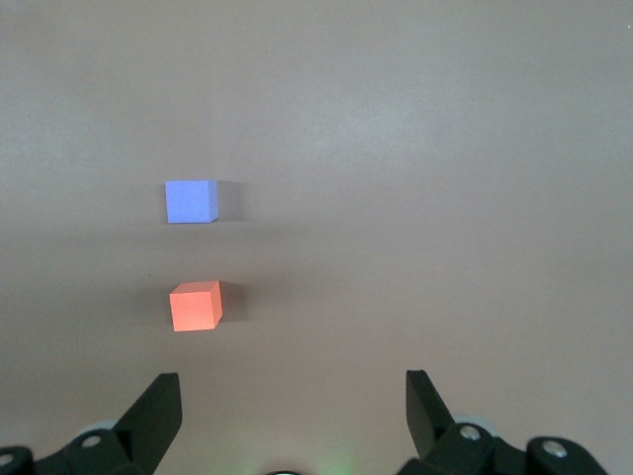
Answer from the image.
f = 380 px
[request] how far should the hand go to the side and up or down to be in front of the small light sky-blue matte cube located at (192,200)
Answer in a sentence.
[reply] To point right at the small light sky-blue matte cube located at (192,200), I need to shift 6.6 in to the left and 2.8 in up.
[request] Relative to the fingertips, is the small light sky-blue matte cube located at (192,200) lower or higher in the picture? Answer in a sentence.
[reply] In the picture, the small light sky-blue matte cube located at (192,200) appears higher than the fingertips.
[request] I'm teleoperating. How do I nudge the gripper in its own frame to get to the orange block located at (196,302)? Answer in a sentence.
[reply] Go 6.7 in to the left, 3.3 in down and 16.0 in forward.
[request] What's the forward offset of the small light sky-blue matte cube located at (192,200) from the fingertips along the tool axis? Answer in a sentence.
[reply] The gripper's remaining advance to be level with the small light sky-blue matte cube located at (192,200) is 15.6 in.
